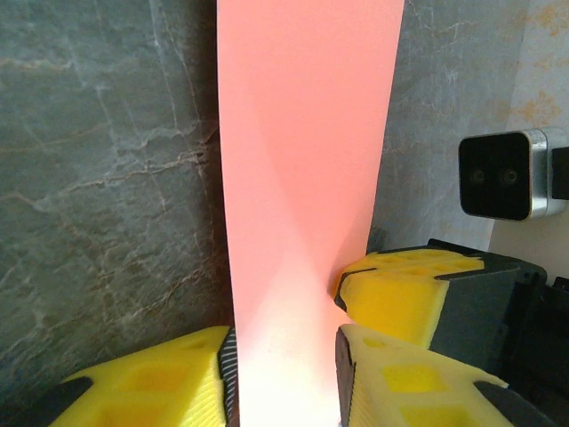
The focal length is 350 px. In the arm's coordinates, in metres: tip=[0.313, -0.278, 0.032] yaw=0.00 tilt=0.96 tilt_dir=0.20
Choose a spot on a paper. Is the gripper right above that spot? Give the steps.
Paper: pixel (301, 160)
Where the gripper would land: (234, 321)
Offset right in the image ≈ 0.034 m
Offset up in the image ≈ 0.043 m
Image right, in the arm's axes = (cos(yaw), sin(yaw)) = (cos(0.00), sin(0.00)) = (1.000, 0.000)
Image up, in the arm's axes = (-sin(yaw), cos(yaw)) = (0.000, 1.000)
Move = offset right × image right + offset up × image up = 0.034 × (1.000, 0.000) + 0.043 × (0.000, 1.000) = (0.034, 0.043) m
Target = tip + move = (0.313, -0.278) + (0.034, 0.043) = (0.347, -0.235) m
Distance to move = √(0.034² + 0.043²) = 0.055 m
Lined up (within 0.02 m)? 0.055 ≥ 0.02, so no
